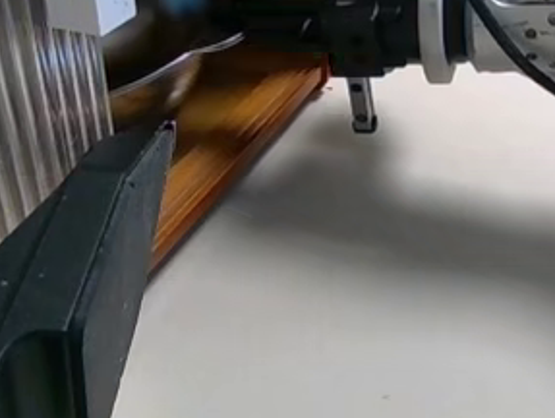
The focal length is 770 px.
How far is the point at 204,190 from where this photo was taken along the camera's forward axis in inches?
14.20

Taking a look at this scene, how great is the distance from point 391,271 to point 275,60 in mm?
177

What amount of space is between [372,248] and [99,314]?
28.4 centimetres

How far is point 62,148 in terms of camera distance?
0.254 m

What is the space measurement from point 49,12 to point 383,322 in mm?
181

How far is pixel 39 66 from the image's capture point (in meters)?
0.231

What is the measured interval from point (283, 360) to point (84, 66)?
13.5 centimetres

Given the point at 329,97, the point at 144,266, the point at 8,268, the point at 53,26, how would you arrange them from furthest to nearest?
the point at 329,97, the point at 53,26, the point at 144,266, the point at 8,268

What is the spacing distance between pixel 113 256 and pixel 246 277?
10.39 inches

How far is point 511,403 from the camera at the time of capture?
0.285 m

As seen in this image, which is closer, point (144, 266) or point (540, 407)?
point (144, 266)

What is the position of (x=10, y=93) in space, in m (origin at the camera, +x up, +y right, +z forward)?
(0.034, -0.077, 0.225)

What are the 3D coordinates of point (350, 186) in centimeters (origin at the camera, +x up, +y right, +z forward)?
(1.2, 3.8, 39.1)

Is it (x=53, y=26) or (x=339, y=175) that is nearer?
(x=53, y=26)

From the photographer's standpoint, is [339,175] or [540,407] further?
[339,175]

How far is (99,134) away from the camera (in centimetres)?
26.9

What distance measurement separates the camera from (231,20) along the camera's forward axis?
40.8 centimetres

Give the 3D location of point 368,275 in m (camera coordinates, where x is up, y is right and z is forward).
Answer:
(-0.029, 0.041, 0.341)

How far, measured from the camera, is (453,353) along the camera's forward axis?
12.03 inches

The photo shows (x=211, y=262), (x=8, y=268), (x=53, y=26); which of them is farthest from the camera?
(x=211, y=262)

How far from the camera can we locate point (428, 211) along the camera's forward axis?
1.216 feet

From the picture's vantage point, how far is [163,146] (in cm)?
10.8

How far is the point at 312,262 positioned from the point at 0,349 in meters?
0.284
